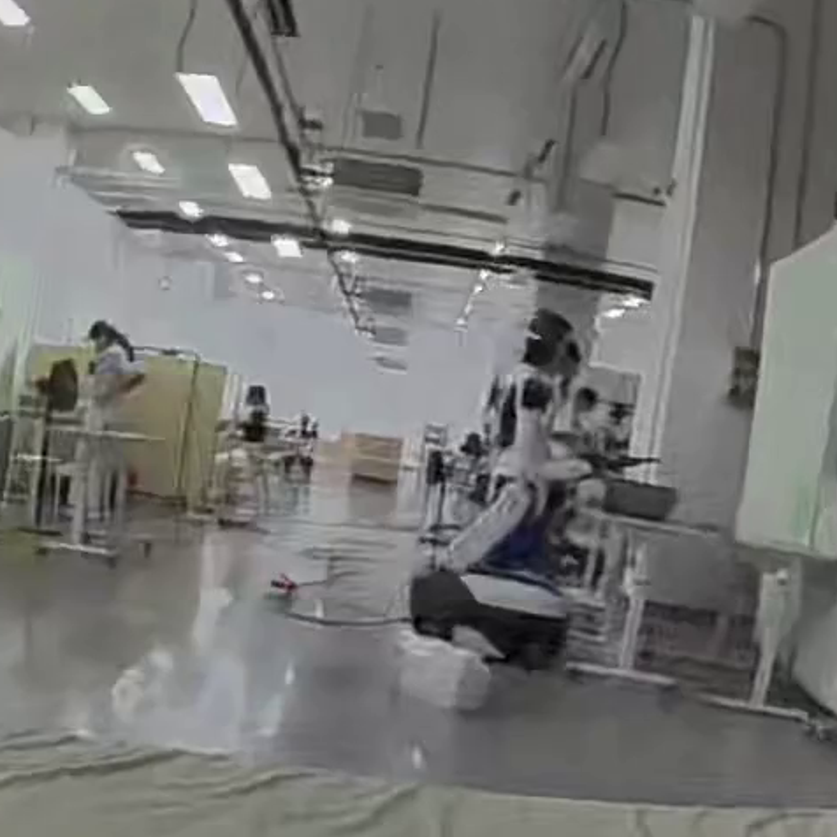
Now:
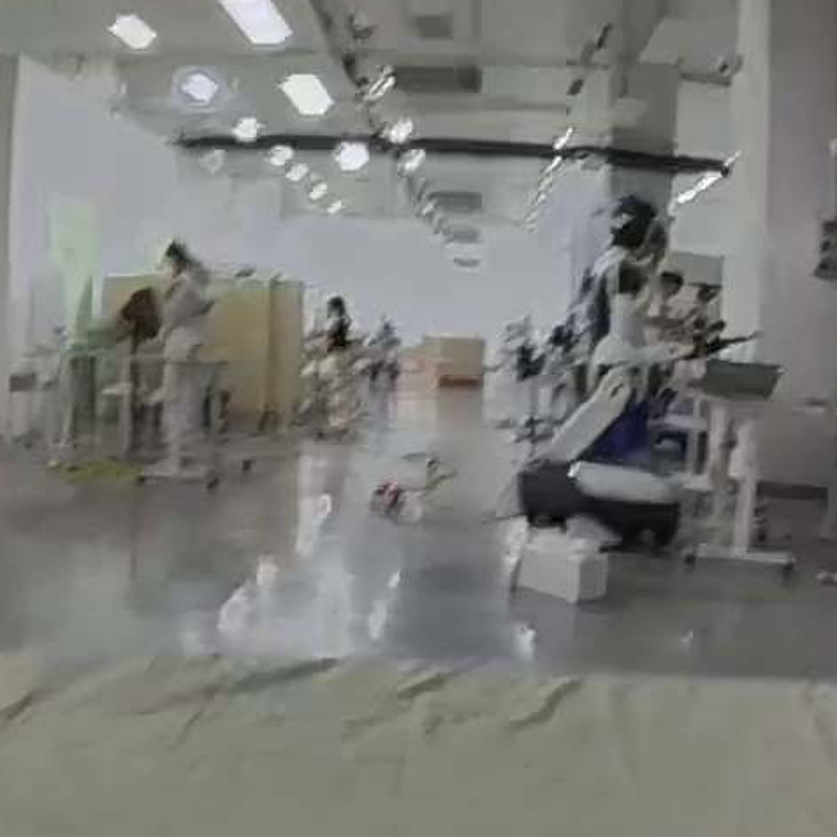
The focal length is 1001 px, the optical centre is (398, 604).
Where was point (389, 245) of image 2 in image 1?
[316, 338]
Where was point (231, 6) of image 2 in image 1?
[187, 84]
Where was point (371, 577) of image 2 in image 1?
[266, 672]
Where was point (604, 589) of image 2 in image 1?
[482, 700]
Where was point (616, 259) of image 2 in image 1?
[524, 374]
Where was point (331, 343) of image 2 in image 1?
[245, 433]
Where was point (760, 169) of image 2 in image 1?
[680, 293]
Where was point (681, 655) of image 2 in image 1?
[546, 770]
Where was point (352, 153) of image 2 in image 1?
[288, 244]
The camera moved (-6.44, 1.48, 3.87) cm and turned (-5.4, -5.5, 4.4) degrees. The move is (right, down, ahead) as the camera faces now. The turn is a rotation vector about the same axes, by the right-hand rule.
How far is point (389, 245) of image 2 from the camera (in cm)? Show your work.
Match in image 1: (316, 338)
Lens distortion: too large to triangulate
Estimated depth ≈ 715.1 cm
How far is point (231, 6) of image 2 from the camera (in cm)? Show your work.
Match in image 1: (187, 84)
Lens distortion: too large to triangulate
Estimated depth ≈ 666.0 cm
